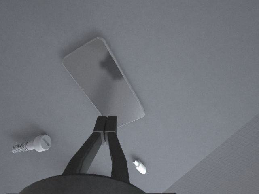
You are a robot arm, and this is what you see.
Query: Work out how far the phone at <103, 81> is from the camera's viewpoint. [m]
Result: 0.208 meters.
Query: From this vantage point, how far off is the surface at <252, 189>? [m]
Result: 1.778 meters.
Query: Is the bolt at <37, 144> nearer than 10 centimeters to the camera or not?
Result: No.
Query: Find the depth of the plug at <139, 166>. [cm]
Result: 30.0 centimeters.
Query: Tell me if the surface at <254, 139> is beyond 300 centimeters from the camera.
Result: No.
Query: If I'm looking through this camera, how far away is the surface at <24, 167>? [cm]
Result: 32.5 centimeters.
